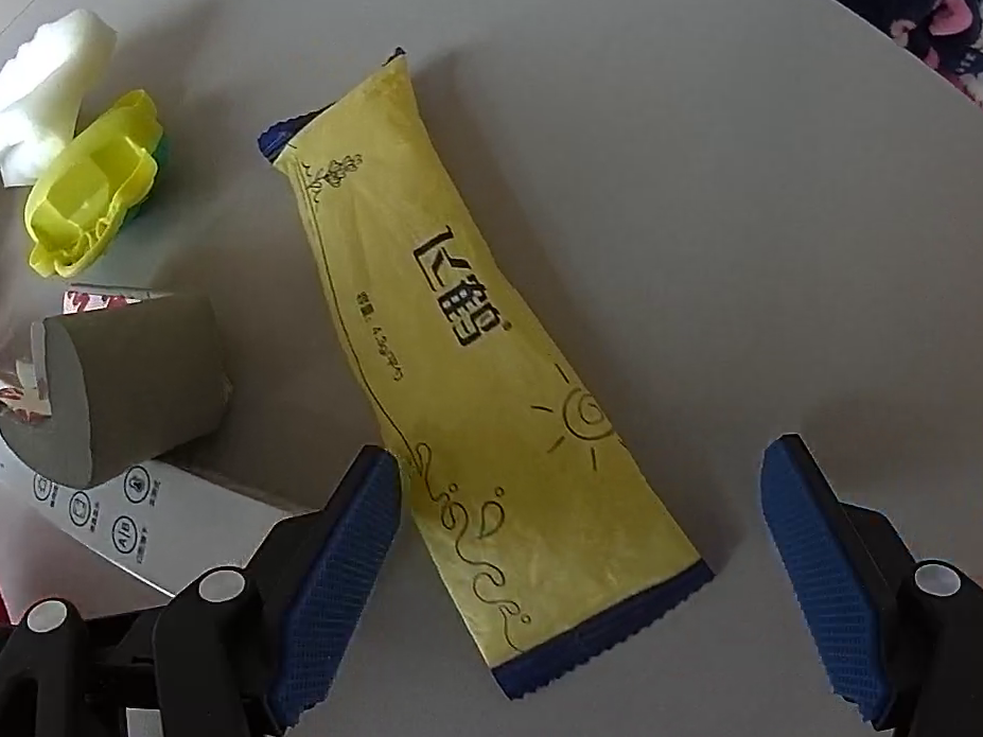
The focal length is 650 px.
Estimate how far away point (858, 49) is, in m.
0.164
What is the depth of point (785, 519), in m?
0.104
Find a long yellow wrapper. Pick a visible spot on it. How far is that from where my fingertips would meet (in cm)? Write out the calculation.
Where the fingertips would meet: at (586, 466), depth ≈ 12.9 cm
Long yellow wrapper: at (548, 534), depth ≈ 11.6 cm
Ahead = object depth − fingertip depth = 11.6 − 12.9 = -1.3 cm
Right of the fingertips ≈ -0.7 cm
Down from the fingertips ≈ 1.0 cm
Straight-line distance = √(ahead² + right² + down²) = √((-1.3)² + (-0.7)² + 1.0²) = 1.8 cm
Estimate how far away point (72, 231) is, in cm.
14.6
